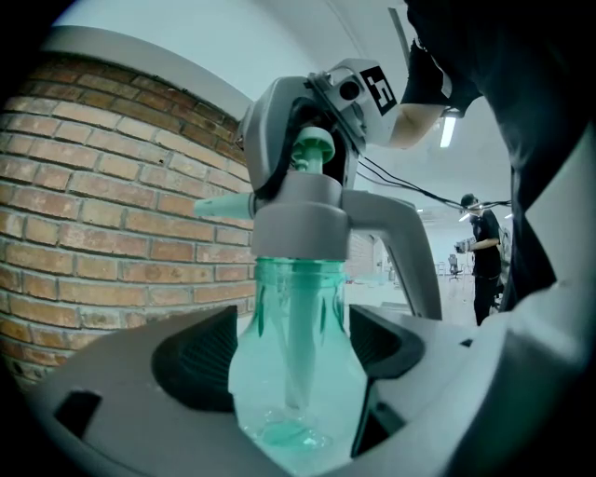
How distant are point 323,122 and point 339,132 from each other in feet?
0.067

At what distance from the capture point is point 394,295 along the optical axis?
695mm

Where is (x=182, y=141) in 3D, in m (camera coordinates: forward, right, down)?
(0.291, -0.325, -0.280)

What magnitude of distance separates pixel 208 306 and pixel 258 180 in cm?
42.5

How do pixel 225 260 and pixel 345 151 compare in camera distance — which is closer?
pixel 345 151

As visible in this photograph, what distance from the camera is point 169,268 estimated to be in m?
0.277

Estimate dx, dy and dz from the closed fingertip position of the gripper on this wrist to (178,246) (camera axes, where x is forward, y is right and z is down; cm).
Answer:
(18.8, -30.8, -3.2)

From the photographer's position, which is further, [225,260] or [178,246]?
[225,260]

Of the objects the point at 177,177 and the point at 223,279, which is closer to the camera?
the point at 177,177

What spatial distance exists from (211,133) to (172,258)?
404mm

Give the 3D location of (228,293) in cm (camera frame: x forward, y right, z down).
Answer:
(40.1, -21.1, 17.5)

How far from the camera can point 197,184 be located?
1.119 ft

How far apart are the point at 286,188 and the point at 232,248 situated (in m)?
0.406

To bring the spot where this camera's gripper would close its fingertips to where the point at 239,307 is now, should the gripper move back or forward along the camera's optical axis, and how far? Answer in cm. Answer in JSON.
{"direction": "forward", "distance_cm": 31.5}

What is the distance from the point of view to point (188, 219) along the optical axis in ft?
1.055

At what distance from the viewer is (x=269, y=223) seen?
0.073 m

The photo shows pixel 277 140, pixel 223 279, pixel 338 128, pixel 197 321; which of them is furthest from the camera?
pixel 223 279

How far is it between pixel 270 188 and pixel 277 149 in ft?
0.076

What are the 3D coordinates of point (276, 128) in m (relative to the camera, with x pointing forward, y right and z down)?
(0.070, -0.012, -0.064)

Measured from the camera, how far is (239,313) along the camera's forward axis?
42.3 cm

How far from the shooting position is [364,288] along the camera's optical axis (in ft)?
3.106

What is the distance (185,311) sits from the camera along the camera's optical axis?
293mm

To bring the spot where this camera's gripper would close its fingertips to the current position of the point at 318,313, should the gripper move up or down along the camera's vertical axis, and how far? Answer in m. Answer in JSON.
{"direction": "up", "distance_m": 0.017}

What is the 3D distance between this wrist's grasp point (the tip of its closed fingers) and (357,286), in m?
1.053

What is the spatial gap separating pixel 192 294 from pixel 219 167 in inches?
15.35

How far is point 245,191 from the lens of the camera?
1.549ft

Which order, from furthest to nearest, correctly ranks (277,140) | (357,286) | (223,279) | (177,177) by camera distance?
1. (357,286)
2. (223,279)
3. (177,177)
4. (277,140)
